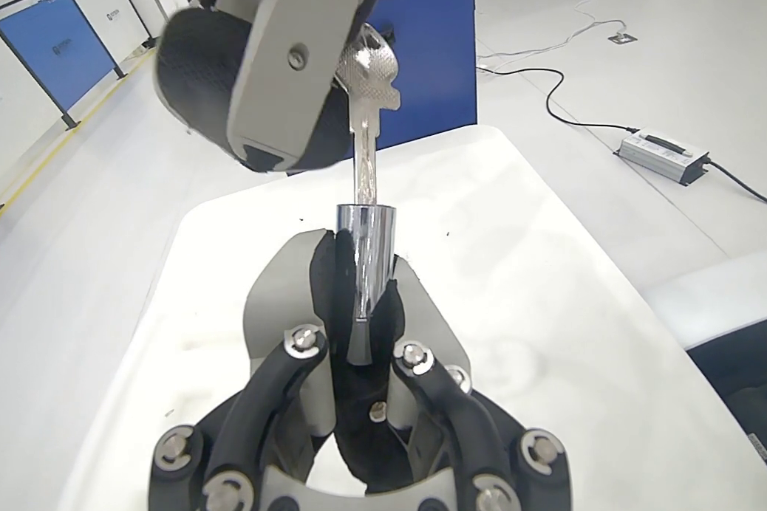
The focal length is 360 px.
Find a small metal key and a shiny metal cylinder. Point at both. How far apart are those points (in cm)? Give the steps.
Small metal key: pixel (367, 69), depth: about 10.1 cm
Shiny metal cylinder: pixel (370, 226), depth: about 10.1 cm
Difference across the image: about 4.6 cm
Depth difference = 10.1 - 10.1 = 0.0 cm
Distance = sqrt(difference across the image^2 + depth difference^2) = sqrt(4.6^2 + 0.0^2) = 4.6 cm
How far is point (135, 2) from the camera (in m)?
4.645
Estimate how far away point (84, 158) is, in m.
2.822
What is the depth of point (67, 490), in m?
0.313
